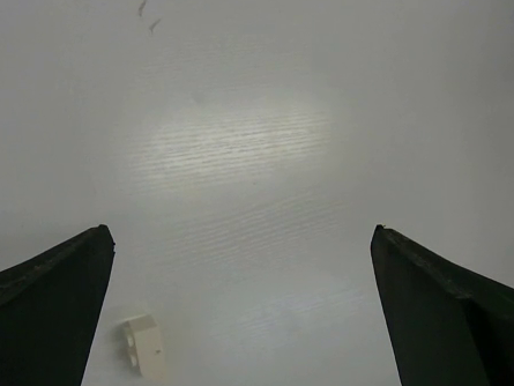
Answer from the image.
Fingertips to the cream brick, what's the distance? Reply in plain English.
Right now, the cream brick is 9.4in from the gripper tips.
